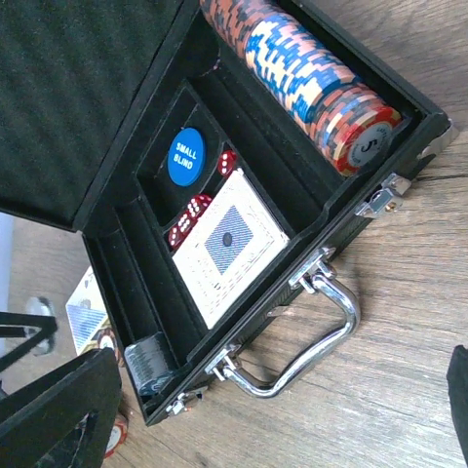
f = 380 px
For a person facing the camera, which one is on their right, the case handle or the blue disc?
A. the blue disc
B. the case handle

A

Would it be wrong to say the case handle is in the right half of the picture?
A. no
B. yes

A

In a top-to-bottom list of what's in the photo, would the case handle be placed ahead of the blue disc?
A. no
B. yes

A

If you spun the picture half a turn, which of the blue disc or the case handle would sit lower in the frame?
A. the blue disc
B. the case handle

A

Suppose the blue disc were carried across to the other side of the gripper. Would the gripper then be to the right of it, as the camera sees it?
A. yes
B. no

B

